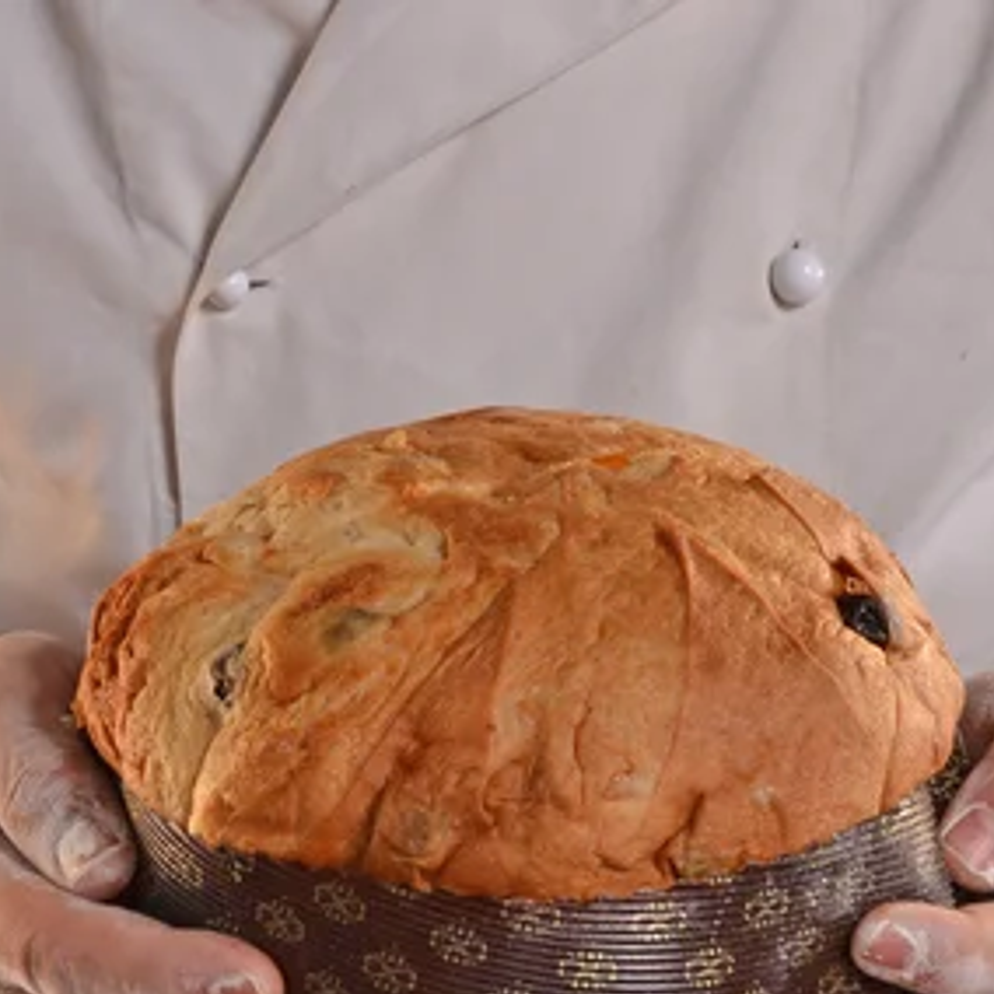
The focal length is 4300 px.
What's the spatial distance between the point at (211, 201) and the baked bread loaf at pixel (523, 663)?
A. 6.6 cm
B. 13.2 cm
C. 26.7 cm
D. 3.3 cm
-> C
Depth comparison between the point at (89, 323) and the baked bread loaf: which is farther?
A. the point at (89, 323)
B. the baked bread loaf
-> A
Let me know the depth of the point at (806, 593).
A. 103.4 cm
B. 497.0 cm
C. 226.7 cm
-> A
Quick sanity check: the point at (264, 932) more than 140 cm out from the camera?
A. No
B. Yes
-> A
